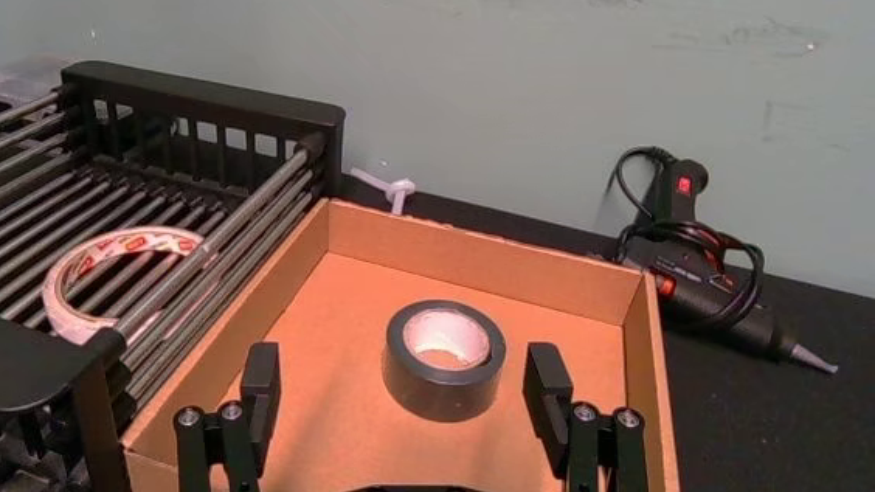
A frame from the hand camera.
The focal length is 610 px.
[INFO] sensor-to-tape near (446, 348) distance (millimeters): 327
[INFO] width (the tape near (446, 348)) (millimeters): 57
